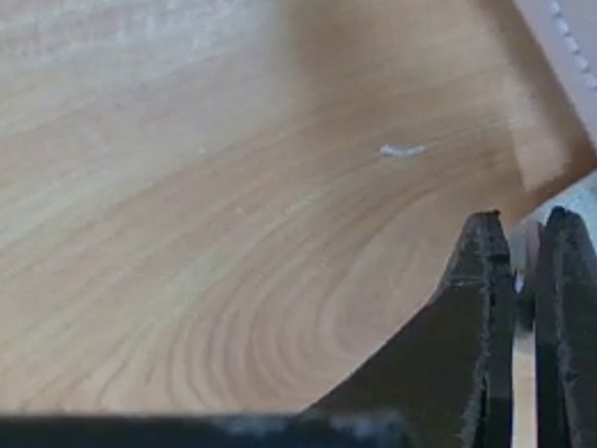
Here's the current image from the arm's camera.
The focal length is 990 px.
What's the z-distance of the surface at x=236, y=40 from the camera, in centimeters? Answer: 15.3 cm or so.
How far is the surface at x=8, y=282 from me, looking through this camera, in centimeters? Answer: Approximately 17.3 cm.
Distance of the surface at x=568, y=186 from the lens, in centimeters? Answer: It's 16.0 cm away.
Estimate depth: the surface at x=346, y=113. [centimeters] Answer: The camera is 15.7 cm from the surface at x=346, y=113.
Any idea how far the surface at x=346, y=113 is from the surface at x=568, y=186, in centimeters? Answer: They're about 3.9 cm apart.
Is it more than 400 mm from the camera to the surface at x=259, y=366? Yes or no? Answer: No
